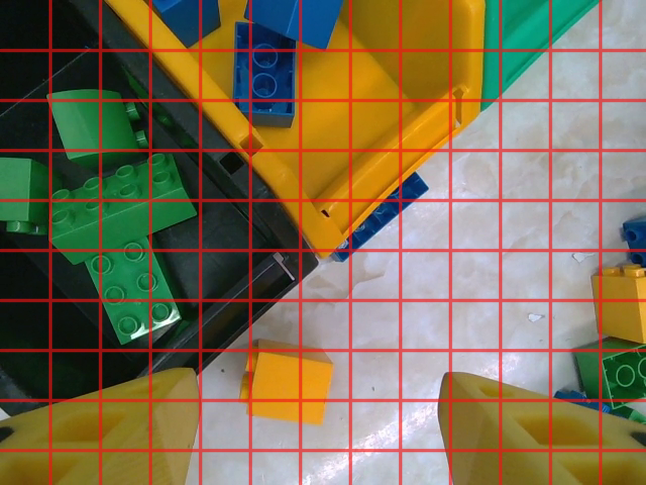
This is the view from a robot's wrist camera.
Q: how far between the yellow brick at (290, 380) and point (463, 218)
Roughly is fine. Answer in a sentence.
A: It comes to 14 centimetres.
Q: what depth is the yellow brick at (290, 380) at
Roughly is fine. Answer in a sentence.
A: The camera is 20 centimetres from the yellow brick at (290, 380).
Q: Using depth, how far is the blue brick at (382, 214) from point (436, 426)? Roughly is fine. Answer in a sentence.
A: The distance is about 13 centimetres.
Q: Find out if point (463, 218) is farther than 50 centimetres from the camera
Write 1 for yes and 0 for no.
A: 0
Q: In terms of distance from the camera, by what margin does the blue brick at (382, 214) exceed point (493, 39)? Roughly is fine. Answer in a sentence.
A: The blue brick at (382, 214) is farther by 4 centimetres.
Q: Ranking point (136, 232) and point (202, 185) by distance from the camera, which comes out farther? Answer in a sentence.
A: Point (202, 185) is farther.
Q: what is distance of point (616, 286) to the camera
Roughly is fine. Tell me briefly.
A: Roughly 24 centimetres.
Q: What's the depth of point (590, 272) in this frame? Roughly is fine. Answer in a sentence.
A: It's 26 centimetres away.
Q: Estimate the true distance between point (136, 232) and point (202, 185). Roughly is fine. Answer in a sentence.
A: It's about 5 centimetres.
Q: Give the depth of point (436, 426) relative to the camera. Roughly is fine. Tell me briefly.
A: 24 centimetres.
